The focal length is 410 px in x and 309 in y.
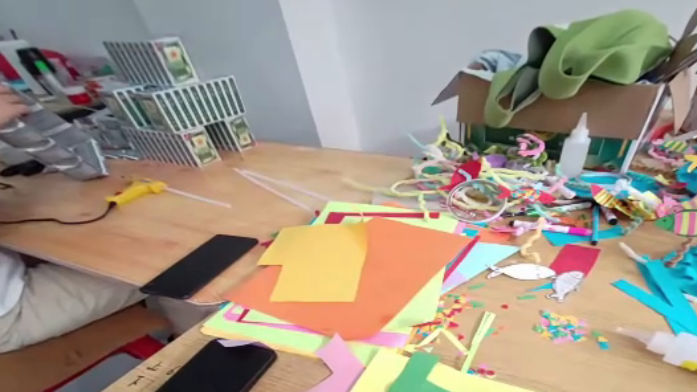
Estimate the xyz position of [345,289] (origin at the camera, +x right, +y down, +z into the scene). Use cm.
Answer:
(-0.5, 14.1, 48.1)

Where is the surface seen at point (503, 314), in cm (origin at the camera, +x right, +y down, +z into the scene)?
(16.5, 16.0, 40.5)

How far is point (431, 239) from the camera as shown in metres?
0.562

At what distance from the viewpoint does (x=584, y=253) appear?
498 mm

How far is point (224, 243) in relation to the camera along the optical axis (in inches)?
25.60

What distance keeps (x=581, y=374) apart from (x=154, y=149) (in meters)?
1.016

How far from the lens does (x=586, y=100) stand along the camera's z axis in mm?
656

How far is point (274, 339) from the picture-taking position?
16.60 inches

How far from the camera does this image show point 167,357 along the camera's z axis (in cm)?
42.3

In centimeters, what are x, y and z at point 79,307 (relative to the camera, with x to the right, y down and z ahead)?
(-50.4, 27.8, 82.6)

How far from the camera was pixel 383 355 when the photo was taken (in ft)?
1.213

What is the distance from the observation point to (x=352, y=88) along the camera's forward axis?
1534 millimetres

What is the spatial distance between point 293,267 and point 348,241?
0.088 meters

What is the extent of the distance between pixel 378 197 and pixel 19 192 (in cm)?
74.2

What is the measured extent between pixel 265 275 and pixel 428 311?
0.738 ft

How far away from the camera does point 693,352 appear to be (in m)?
0.291

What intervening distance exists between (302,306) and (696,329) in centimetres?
42.5
